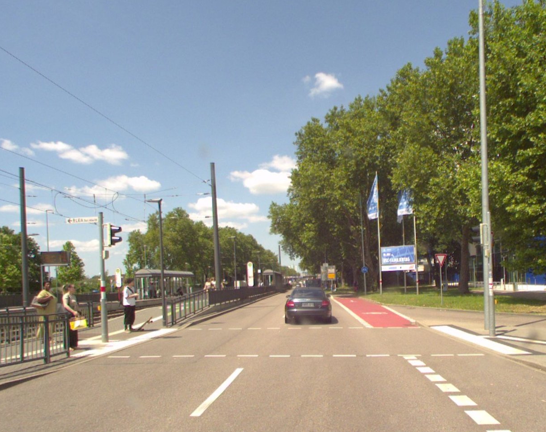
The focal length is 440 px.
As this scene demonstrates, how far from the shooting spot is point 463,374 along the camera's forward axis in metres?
6.61

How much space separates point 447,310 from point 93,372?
18.7m

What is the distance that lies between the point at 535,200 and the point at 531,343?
38.0 feet

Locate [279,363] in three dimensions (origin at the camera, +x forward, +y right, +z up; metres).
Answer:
(8.01, 0.13, -2.76)

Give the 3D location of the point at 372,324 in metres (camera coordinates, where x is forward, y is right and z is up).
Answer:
(15.32, 3.65, -3.92)

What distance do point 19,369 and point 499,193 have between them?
19.8 meters

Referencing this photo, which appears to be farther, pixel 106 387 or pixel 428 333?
pixel 428 333

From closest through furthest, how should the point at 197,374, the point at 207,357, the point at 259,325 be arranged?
the point at 197,374, the point at 207,357, the point at 259,325

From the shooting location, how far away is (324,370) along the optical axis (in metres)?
7.31

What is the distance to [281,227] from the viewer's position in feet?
219

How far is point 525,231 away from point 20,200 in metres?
28.7

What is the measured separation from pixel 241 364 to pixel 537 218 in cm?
1870

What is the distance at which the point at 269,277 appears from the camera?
65.6m

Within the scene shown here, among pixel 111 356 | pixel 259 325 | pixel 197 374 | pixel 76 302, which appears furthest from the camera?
pixel 259 325

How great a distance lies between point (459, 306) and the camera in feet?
72.3

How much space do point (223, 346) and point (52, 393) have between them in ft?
15.8

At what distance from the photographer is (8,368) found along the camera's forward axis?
825 cm

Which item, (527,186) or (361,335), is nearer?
(361,335)

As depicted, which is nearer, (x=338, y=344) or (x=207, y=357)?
(x=207, y=357)

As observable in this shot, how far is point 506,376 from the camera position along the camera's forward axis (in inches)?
247

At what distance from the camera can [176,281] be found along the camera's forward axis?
59808mm

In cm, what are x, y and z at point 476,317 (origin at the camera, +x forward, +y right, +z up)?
(1732, 869, -423)

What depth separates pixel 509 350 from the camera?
8.77 metres
